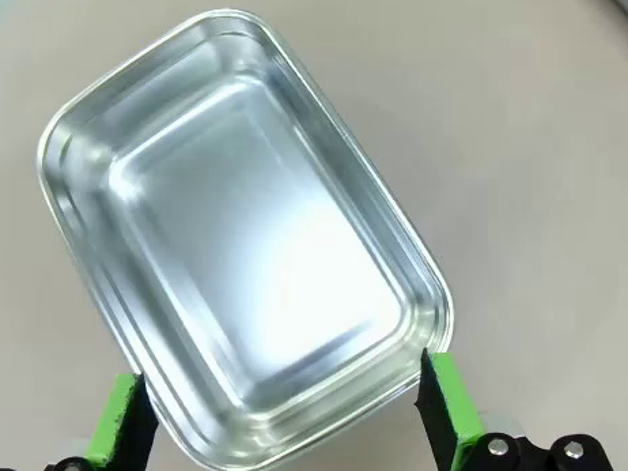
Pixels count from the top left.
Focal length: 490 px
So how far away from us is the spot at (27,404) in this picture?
It's roughly 24.6cm from the lens.
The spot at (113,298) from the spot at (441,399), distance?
14.8cm or so.
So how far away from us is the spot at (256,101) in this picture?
Depth: 25.6cm.
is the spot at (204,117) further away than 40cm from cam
no
